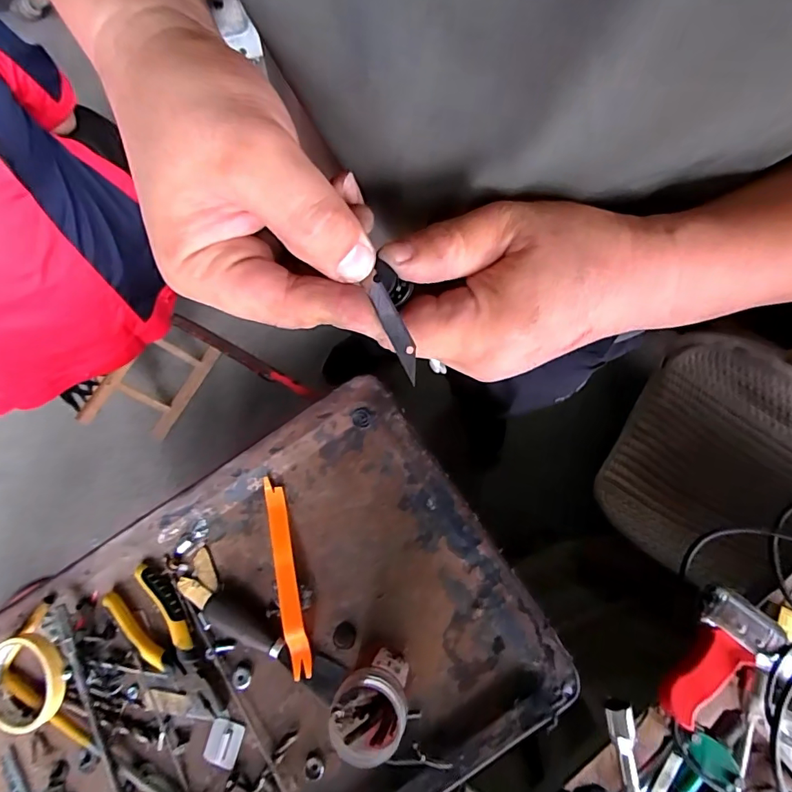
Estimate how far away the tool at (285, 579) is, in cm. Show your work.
Edges: (268, 476), (303, 679)
True size across the line of sight: about 21.4 cm
Size in the image = sqrt((303 - 268)^2 + (679 - 476)^2) = 206 px
Focal length: about 470 px
Depth = focal length * true size / size in the image = 470 * 21.4 / 206 = 48.8 cm
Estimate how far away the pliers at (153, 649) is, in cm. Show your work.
Edges: (101, 604), (221, 701)
True size across the line of sight: about 16.3 cm
Size in the image = sqrt((221 - 101)^2 + (701 - 604)^2) = 154 px
Depth = focal length * true size / size in the image = 470 * 16.3 / 154 = 49.7 cm
